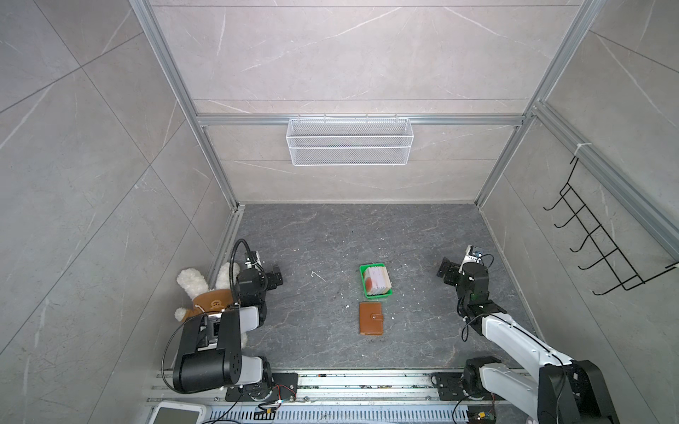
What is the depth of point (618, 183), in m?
0.61
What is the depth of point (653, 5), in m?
0.57
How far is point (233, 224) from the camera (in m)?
1.19
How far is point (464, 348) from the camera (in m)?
0.82
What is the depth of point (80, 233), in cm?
54.6
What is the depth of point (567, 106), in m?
0.79
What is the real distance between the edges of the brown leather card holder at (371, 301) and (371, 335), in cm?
11.0
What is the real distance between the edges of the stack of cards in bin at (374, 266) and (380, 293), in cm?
9.7
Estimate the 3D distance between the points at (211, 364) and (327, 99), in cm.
83.0
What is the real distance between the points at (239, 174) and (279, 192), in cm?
18.8
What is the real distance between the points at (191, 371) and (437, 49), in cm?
100.6
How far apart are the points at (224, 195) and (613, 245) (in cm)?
135.0
